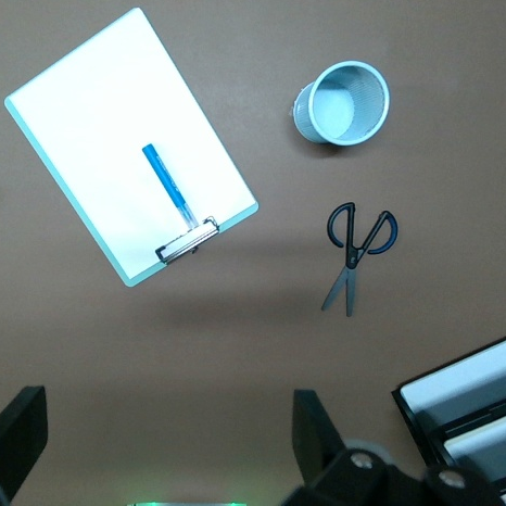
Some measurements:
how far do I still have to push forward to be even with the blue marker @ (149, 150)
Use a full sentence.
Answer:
Moving straight along its axis, the tool tip reaches the level of the blue marker @ (149, 150) after 41.5cm.
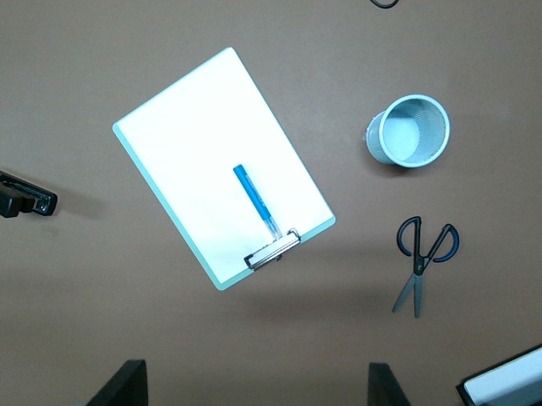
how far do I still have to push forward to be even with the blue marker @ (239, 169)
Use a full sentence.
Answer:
Moving straight along its axis, the tool tip reaches the level of the blue marker @ (239, 169) after 42.2cm.
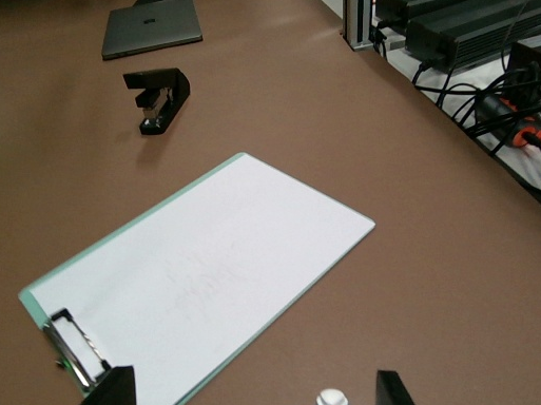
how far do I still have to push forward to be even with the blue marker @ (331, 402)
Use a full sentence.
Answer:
Moving straight along its axis, the tool tip reaches the level of the blue marker @ (331, 402) after 2.5cm.
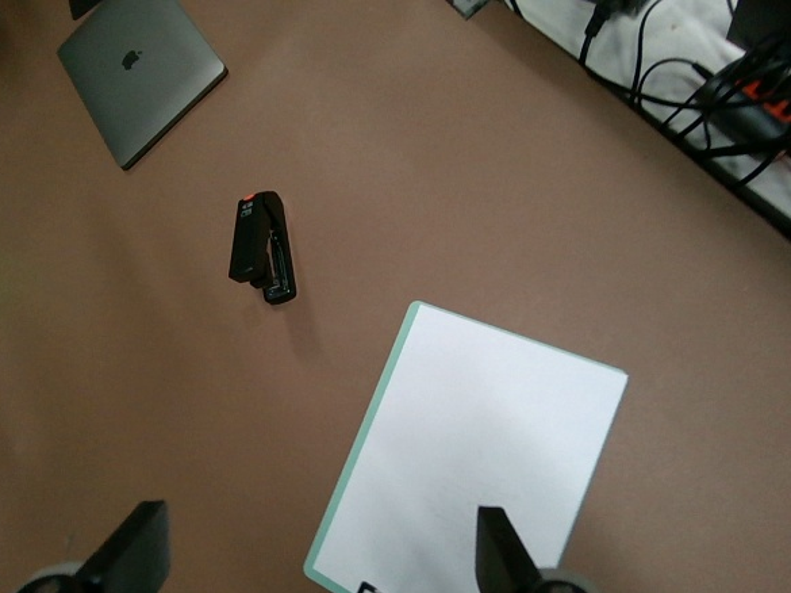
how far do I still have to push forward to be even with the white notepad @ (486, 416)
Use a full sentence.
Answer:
Moving straight along its axis, the tool tip reaches the level of the white notepad @ (486, 416) after 34.0cm.
